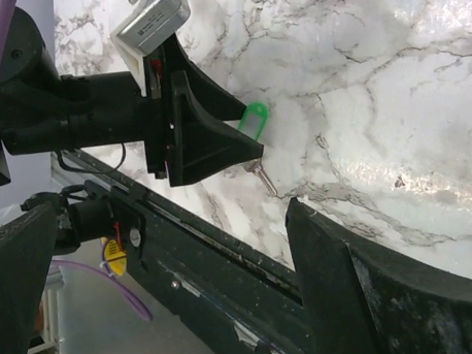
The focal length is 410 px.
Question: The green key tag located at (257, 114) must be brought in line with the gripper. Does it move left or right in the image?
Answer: Left

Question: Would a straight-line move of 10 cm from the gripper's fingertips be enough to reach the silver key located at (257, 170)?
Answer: No

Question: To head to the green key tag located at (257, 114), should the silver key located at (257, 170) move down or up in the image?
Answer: Up

